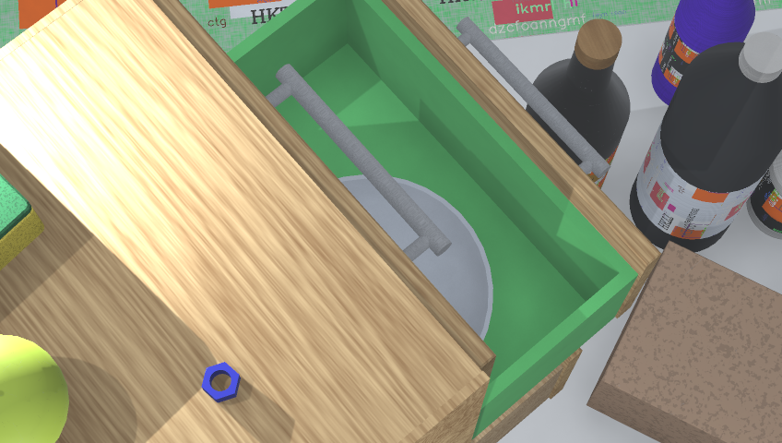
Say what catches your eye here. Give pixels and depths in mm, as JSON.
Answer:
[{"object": "bottle", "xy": [712, 144], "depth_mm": 1092}]

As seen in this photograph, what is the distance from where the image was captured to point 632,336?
1191 mm

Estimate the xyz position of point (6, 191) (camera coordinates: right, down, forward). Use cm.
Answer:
(-18.1, -1.4, 73.2)

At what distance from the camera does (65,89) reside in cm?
78.8

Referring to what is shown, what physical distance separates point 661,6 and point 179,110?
1409 millimetres

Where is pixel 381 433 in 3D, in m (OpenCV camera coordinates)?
(-0.005, 0.100, 0.734)

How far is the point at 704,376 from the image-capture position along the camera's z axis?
118.1 centimetres

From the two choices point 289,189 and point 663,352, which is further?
point 663,352

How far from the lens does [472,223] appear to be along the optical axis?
1038mm

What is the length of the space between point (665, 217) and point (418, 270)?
20.77 inches

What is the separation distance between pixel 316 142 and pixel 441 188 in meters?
0.090

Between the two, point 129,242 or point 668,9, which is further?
point 668,9

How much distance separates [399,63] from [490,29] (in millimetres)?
1089

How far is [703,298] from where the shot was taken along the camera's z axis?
120.1 centimetres

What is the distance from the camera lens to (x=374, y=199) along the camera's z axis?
3.324ft

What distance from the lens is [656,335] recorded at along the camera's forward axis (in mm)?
1191

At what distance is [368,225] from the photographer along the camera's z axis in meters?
0.773

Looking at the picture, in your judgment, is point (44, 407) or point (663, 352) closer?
point (44, 407)
